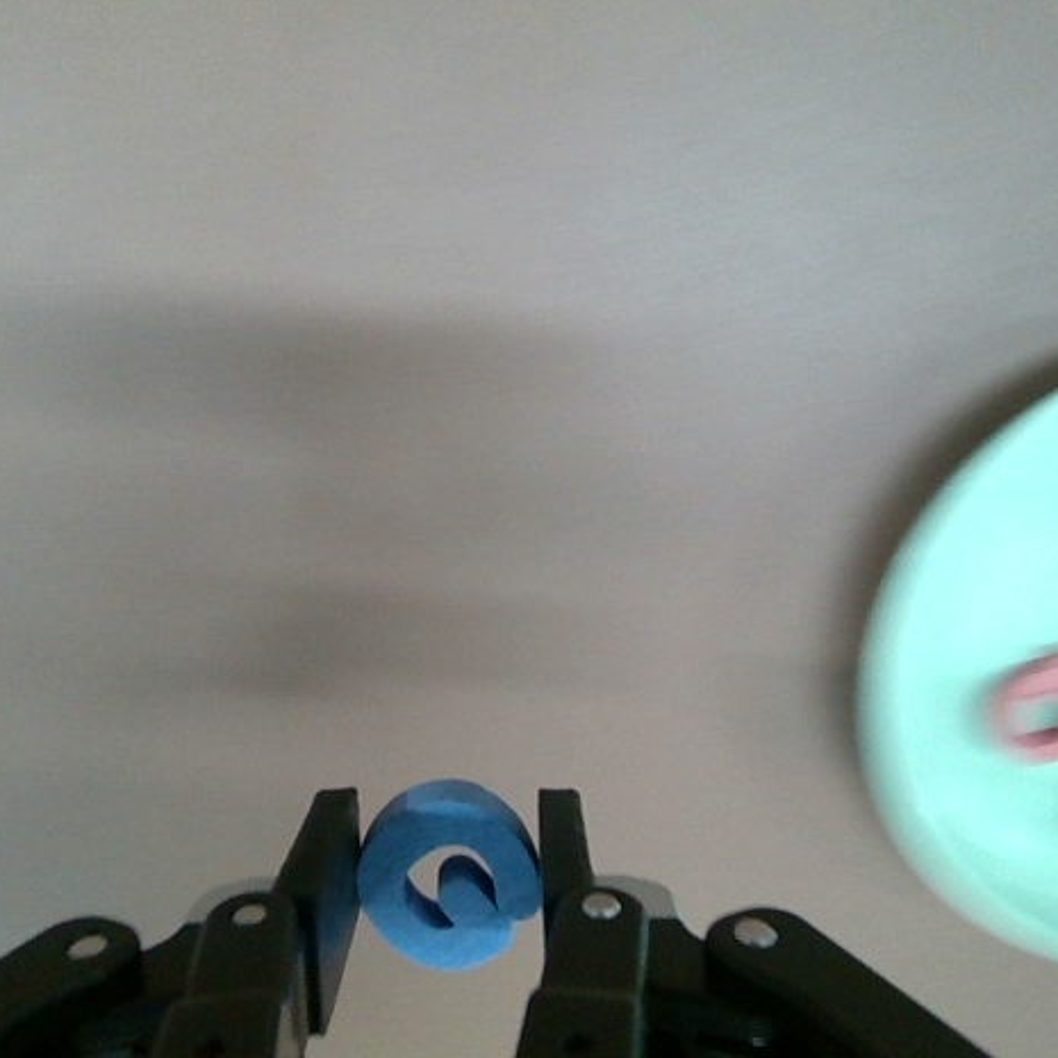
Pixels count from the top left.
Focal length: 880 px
Is the rounded blue letter at (447, 879) over 60 millimeters across?
[A] Yes
[B] No
-> B
Toward which side of the frame must the rounded blue letter at (447, 879) be moved to get to the pink letter at (1047, 706)? Select left or right.
[A] left
[B] right
-> B
The pink letter at (1047, 706) is where the rounded blue letter at (447, 879) needs to go. Does it have to move closer to the camera or farther from the camera?
[A] closer
[B] farther
-> B
